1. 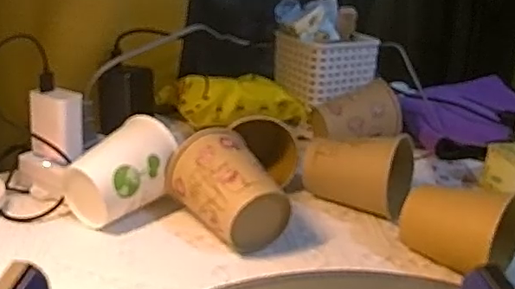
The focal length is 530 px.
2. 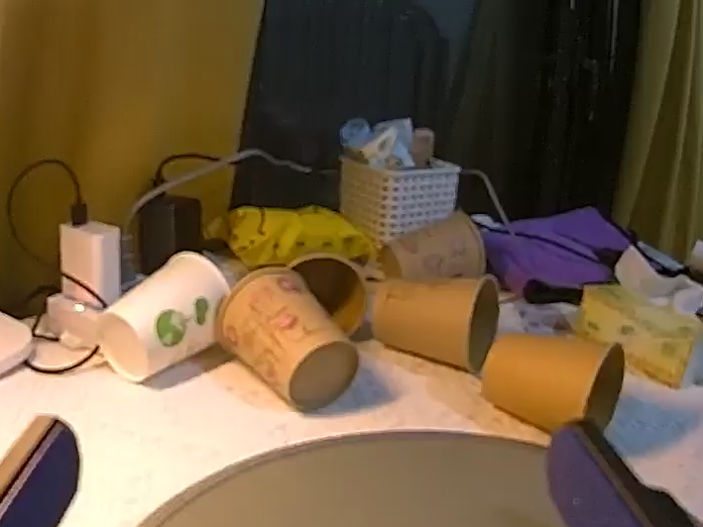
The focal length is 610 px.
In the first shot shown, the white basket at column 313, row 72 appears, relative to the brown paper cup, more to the right.
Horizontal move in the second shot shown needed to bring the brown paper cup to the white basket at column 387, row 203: right.
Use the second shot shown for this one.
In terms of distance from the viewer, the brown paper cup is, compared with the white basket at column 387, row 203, closer.
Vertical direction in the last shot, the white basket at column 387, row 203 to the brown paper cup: down.
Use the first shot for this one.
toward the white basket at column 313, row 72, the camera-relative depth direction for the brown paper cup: farther
